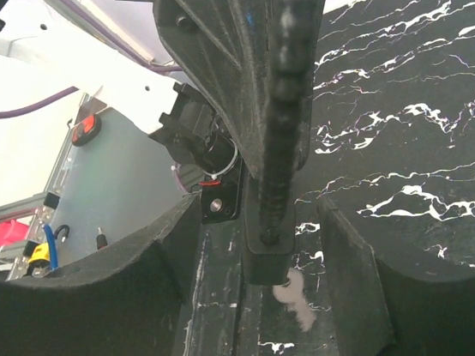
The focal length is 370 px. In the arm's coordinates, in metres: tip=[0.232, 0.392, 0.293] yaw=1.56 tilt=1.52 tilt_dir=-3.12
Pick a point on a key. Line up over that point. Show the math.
Key: pixel (295, 293)
Where the gripper would land: (406, 327)
Error right in the image ~ -0.113 m
Error up in the image ~ 0.048 m
Image right, in the arm's axes = (cos(yaw), sin(yaw)) = (cos(1.56), sin(1.56)) = (0.011, 1.000)
Image up, in the arm's axes = (-sin(yaw), cos(yaw)) = (-1.000, 0.011)
Move = error right * image right + error up * image up = -0.113 * (0.011, 1.000) + 0.048 * (-1.000, 0.011) = (-0.049, -0.112) m
New position = tip + move = (0.232, 0.392) + (-0.049, -0.112) = (0.183, 0.280) m
Distance to move = sqrt((-0.049)**2 + (-0.112)**2) = 0.122 m
Lined up to begin with (within 0.02 m)? 0.122 >= 0.02, so no
